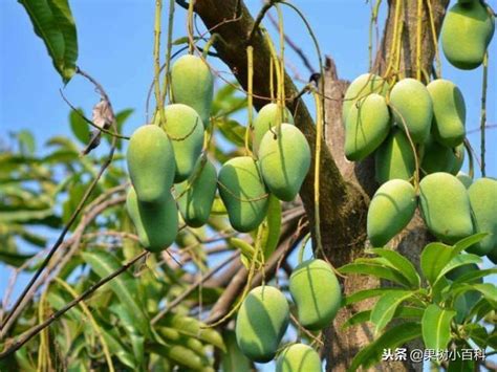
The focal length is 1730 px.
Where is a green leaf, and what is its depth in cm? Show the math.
Position in the image: (120, 285)
Opposite edges: (94, 250), (148, 333)
Apparent size = √((148 - 94)² + (333 - 250)²) = 99 px
Physical size ≈ 20.4 cm
Distance from the camera = focal length · physical size / apparent size = 1730 · 20.4 / 99 = 356.5 cm
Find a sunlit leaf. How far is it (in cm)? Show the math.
Position in the image: (436, 327)
Opposite edges: (434, 349), (438, 307)
Apparent size = √((438 - 434)² + (349 - 307)²) = 42 px
Physical size ≈ 6.1 cm
Distance from the camera = focal length · physical size / apparent size = 1730 · 6.1 / 42 = 251.3 cm
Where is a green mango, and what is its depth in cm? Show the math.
Position in the image: (262, 323)
Opposite edges: (254, 360), (269, 286)
Apparent size = √((269 - 254)² + (360 - 286)²) = 76 px
Physical size ≈ 11.0 cm
Distance from the camera = focal length · physical size / apparent size = 1730 · 11.0 / 76 = 250.4 cm
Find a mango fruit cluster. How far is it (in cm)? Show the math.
Position in the image: (172, 160)
Opposite edges: (153, 250), (193, 56)
Apparent size = √((193 - 153)² + (250 - 56)²) = 198 px
Physical size ≈ 27.5 cm
Distance from the camera = focal length · physical size / apparent size = 1730 · 27.5 / 198 = 240.3 cm
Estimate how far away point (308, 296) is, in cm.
248.9
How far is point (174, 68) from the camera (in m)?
2.507
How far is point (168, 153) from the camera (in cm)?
234.9
